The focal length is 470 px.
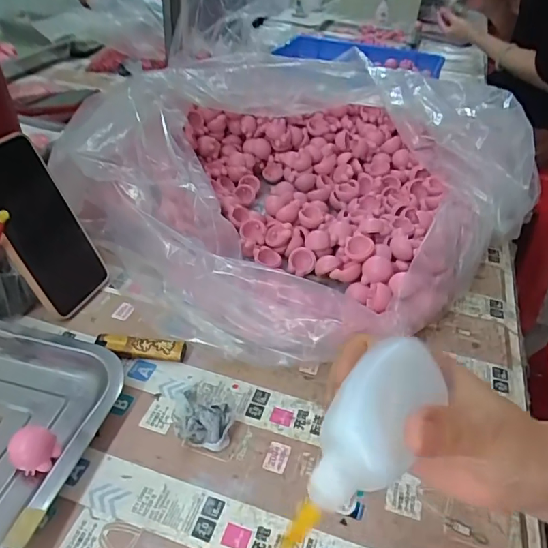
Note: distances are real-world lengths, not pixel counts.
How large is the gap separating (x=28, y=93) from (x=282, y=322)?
700 millimetres

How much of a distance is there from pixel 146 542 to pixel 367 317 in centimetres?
23.8

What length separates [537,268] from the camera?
3.969 ft

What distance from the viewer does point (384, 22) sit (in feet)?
4.638

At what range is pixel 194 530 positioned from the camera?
307 millimetres

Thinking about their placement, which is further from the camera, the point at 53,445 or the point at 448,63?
the point at 448,63

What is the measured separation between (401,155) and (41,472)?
557mm

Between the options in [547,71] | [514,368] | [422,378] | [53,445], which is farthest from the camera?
[547,71]

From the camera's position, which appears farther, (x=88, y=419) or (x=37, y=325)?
(x=37, y=325)

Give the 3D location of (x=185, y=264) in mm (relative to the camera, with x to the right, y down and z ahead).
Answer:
(-73, -8, 389)

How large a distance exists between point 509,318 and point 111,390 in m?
0.384

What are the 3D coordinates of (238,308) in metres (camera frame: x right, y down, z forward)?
(-0.031, 0.030, 0.408)

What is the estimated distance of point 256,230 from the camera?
1.741ft

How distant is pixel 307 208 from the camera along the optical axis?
0.540 m

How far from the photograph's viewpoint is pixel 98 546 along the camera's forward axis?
0.976 ft

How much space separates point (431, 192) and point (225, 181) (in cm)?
26.3

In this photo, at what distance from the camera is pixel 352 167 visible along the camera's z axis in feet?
2.085

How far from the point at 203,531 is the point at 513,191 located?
0.456m

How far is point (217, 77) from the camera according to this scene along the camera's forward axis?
59.8 centimetres

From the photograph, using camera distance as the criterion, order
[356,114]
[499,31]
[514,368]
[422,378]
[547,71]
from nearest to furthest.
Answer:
[422,378] < [514,368] < [356,114] < [547,71] < [499,31]

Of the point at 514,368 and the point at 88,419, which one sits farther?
the point at 514,368

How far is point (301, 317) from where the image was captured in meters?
0.392

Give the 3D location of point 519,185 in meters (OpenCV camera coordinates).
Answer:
(0.269, -0.097, 0.515)
